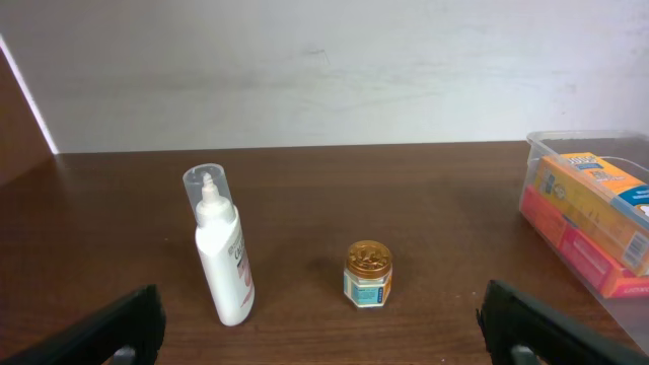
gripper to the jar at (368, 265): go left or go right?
right
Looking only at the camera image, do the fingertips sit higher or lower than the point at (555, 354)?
higher
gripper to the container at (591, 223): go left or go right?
right
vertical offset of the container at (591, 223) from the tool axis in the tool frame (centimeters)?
down by 9.5 centimeters
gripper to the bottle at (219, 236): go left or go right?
left
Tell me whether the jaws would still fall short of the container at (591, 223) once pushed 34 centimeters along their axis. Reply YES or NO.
NO
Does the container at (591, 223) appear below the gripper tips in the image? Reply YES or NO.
NO
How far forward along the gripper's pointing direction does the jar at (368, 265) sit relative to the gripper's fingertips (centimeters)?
15.1 centimeters
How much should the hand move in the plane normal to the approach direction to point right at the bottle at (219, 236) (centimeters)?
left by 7.7 centimeters / down by 6.8 centimeters
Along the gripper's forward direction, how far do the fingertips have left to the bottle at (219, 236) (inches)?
5.0 inches
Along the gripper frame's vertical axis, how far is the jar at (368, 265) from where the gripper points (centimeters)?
down by 11.4 centimeters
